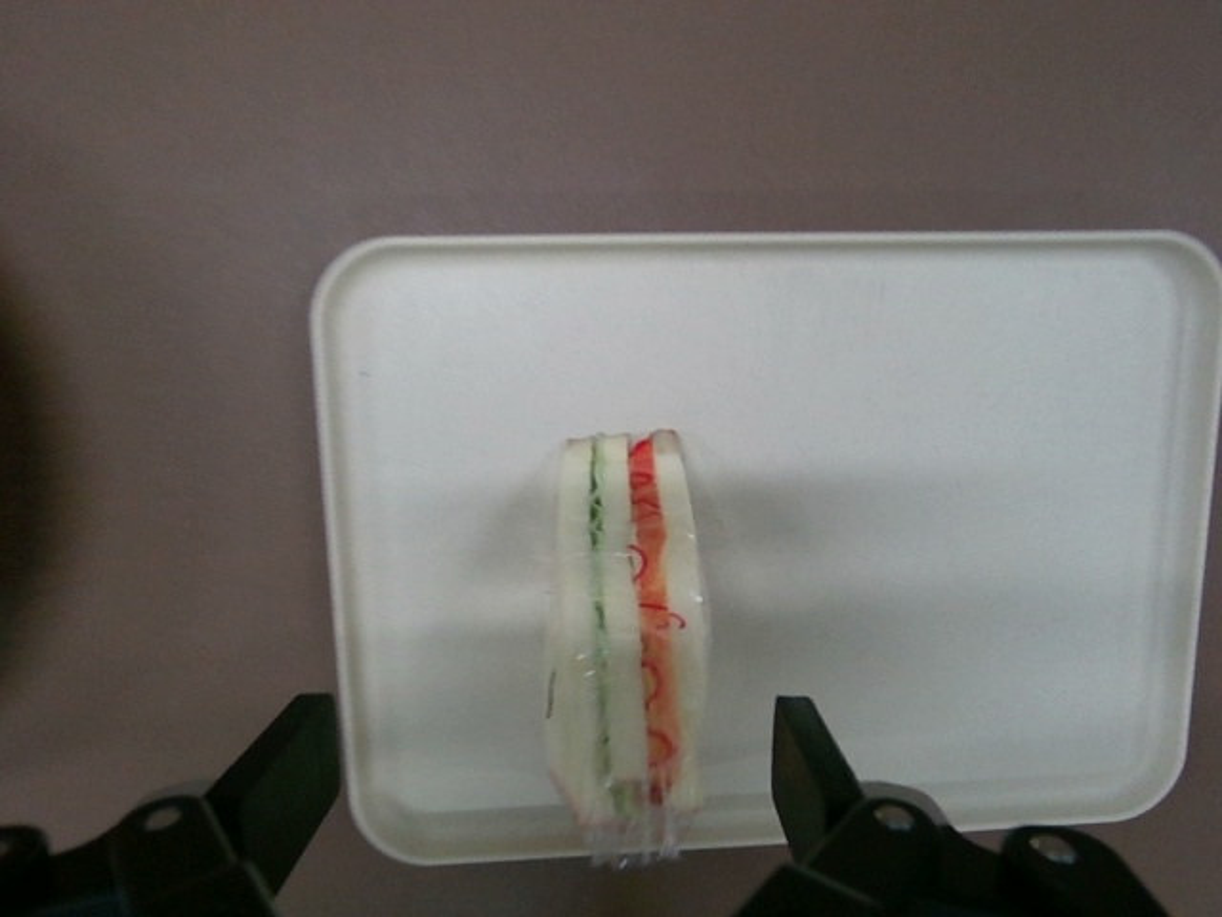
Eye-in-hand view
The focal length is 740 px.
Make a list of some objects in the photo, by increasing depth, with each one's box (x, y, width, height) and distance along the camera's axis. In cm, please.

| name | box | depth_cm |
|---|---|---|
| wrapped sandwich | [546, 430, 162, 435] | 24.3 |
| white plastic tray | [313, 233, 909, 629] | 32.4 |

